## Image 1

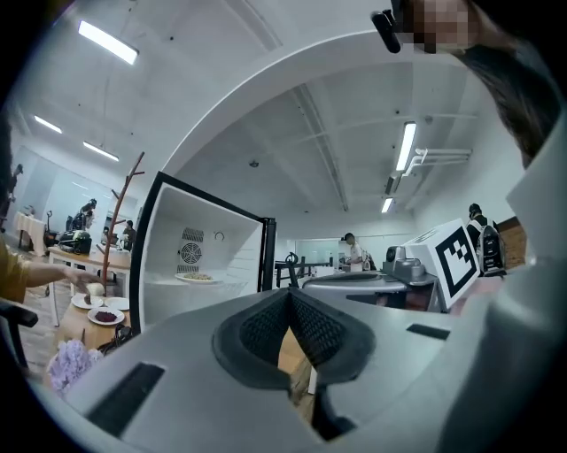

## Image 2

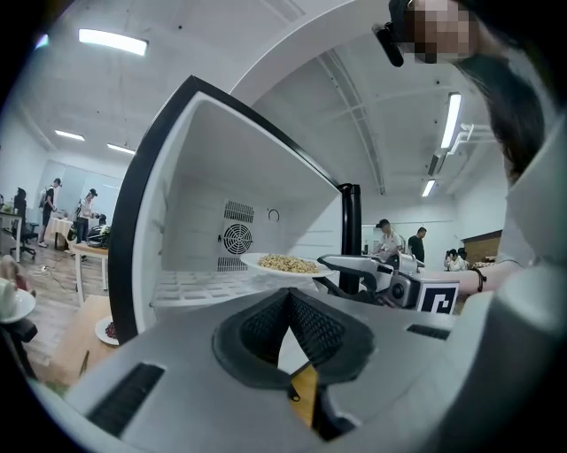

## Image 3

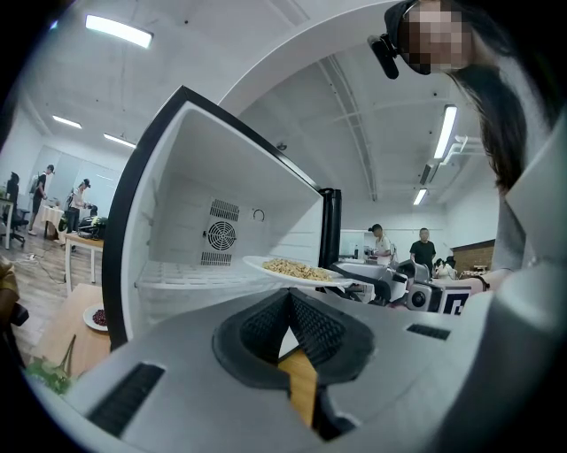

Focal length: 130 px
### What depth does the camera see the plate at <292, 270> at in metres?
Its depth is about 0.16 meters.

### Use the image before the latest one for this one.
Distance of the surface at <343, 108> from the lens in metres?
Its depth is about 1.72 meters.

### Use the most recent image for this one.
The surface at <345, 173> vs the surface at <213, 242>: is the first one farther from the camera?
Yes.

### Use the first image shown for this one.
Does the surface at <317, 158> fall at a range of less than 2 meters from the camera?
No.

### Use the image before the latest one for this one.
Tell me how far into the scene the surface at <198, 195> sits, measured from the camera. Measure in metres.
It's about 0.27 meters away.

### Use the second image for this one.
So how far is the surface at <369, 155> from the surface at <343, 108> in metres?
About 1.42 meters.

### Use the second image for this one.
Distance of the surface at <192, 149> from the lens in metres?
Close to 0.17 meters.

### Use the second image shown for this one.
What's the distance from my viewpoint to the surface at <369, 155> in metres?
Somewhere near 2.64 meters.

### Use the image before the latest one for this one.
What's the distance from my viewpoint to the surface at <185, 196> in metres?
That's 0.25 meters.

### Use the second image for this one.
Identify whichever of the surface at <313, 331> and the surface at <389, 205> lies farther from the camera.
The surface at <389, 205> is further.

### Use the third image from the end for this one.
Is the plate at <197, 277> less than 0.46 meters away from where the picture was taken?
Yes.

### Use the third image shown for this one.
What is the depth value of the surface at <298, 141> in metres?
I'd say 2.62 meters.

